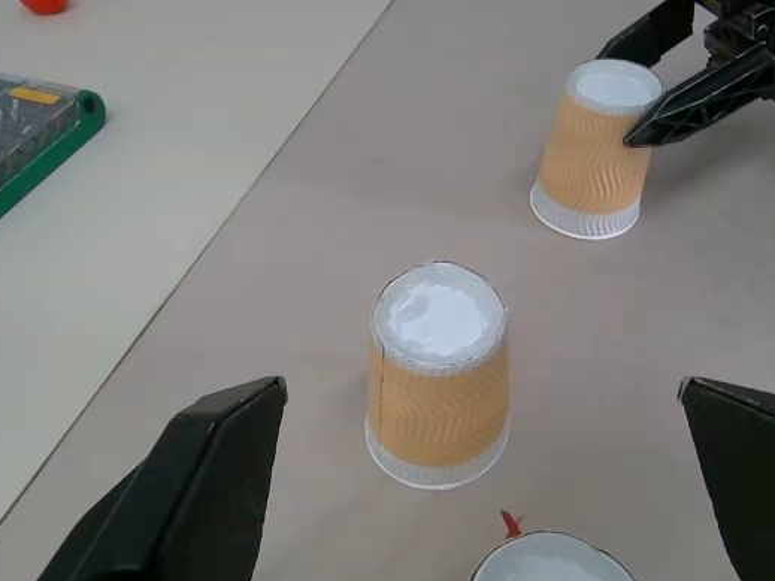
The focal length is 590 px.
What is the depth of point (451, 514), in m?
0.260
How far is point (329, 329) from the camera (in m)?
0.324
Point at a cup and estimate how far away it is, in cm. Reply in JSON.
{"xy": [586, 193], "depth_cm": 35.8}
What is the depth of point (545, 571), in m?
0.165
